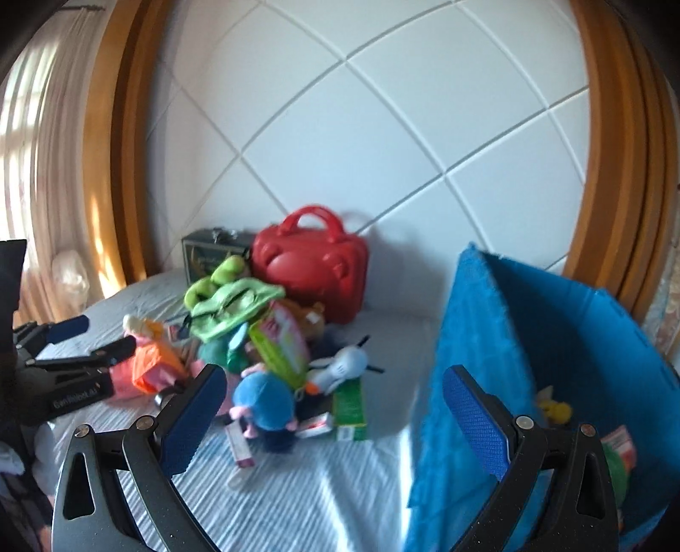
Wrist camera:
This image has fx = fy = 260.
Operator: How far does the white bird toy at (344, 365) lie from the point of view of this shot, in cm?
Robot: 44.1 cm, roughly.
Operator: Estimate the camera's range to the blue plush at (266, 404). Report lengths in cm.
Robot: Its depth is about 36.4 cm.
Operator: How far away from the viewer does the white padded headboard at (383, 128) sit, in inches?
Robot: I'd say 22.6 in.
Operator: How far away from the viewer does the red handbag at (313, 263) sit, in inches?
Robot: I'd say 23.7 in.
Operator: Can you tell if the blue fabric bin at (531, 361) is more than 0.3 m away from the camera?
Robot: Yes
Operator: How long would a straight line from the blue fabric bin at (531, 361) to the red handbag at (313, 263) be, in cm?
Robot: About 59.9 cm apart.
